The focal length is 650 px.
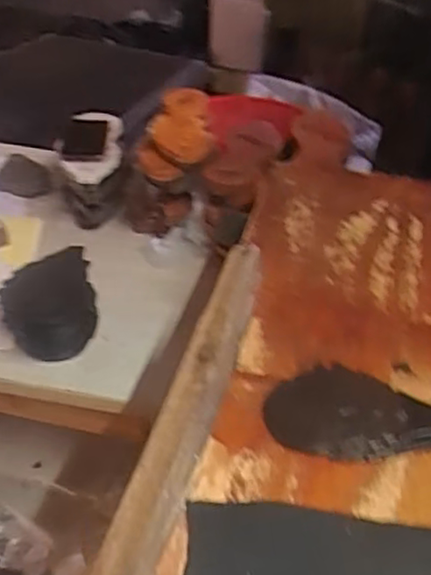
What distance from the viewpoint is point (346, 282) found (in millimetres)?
724

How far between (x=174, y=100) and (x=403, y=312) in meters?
0.756

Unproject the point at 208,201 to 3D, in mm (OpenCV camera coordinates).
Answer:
(-11, -138, 1074)

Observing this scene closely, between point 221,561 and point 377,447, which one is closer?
point 221,561

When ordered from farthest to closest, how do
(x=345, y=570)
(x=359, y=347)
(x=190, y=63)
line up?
1. (x=190, y=63)
2. (x=359, y=347)
3. (x=345, y=570)

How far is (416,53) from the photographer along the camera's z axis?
4.725ft

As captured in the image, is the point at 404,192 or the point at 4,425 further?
the point at 4,425

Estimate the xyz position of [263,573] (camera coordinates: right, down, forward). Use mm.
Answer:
(33, 199, 432)

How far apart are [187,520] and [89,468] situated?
81.2 centimetres

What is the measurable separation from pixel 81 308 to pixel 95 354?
0.236 ft

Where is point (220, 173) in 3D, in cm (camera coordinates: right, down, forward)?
(0.9, -18.0, 106.4)

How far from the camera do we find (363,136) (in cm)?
214.0

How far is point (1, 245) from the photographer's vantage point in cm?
109.6

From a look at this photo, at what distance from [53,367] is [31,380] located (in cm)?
3.5

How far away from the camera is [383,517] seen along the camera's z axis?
1.535 ft

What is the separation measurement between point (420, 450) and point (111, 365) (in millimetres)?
457

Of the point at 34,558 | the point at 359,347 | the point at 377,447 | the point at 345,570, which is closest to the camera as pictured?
the point at 345,570

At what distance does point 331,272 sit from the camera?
2.421ft

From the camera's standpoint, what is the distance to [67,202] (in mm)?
1175

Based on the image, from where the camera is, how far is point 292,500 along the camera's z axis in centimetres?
48.3

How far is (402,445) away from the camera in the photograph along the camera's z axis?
0.517m

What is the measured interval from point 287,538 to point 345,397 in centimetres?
14.1

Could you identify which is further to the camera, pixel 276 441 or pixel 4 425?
pixel 4 425
